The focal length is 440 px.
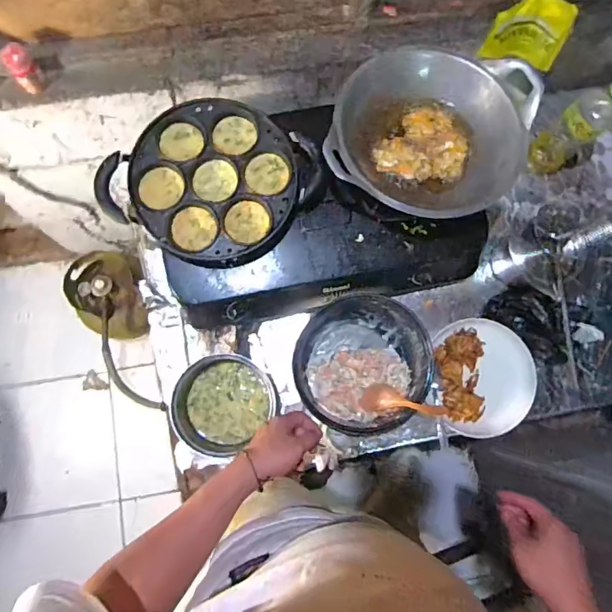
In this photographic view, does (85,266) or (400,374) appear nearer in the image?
(400,374)

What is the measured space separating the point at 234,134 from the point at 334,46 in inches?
11.35

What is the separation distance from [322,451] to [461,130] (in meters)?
0.636

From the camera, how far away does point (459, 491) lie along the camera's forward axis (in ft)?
4.865

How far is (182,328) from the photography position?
88.1 cm

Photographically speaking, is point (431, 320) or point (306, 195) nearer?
point (306, 195)

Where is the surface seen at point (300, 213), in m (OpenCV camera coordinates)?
(-0.010, -0.167, 0.798)

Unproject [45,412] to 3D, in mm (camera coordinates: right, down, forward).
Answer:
(-893, 364, 1526)

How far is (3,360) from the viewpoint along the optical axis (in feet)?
4.924

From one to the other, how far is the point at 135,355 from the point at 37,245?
554mm

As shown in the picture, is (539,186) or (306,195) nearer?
(306,195)

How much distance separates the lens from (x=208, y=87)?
0.843 meters

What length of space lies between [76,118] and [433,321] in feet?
2.615

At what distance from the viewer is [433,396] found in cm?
85.6

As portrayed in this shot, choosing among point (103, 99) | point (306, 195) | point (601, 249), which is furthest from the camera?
point (601, 249)

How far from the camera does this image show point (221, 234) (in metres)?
0.746

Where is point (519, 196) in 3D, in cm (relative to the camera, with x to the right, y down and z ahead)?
(45.4, -23.3, 94.8)

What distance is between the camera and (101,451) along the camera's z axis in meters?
1.594

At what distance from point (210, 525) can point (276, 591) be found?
0.542 feet

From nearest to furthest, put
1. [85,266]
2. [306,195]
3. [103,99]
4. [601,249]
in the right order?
[306,195], [103,99], [601,249], [85,266]

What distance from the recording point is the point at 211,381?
84.0 cm

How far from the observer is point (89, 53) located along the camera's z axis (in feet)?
2.699

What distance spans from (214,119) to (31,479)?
4.526 feet
